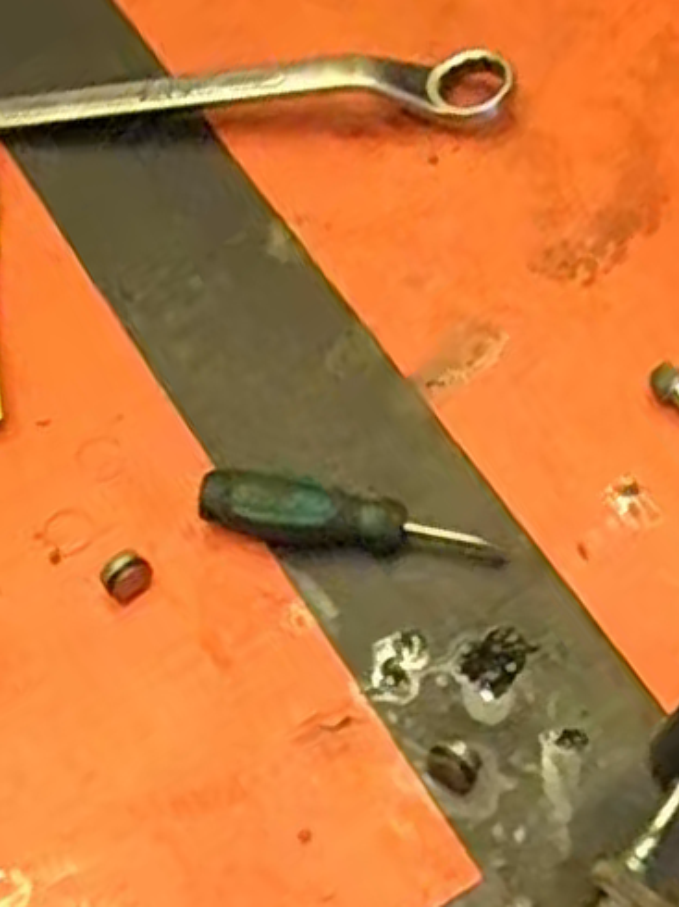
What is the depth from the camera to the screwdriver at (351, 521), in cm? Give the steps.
Edge pixels: (198, 493), (506, 559)
Actual span across the line of sight ≈ 13.8 cm
Span in the image = √((506 - 198)² + (559 - 493)²) = 315 px
Focal length ≈ 1250 px
Distance = focal length · actual span / span in the image = 1250 · 13.8 / 315 = 54.8 cm
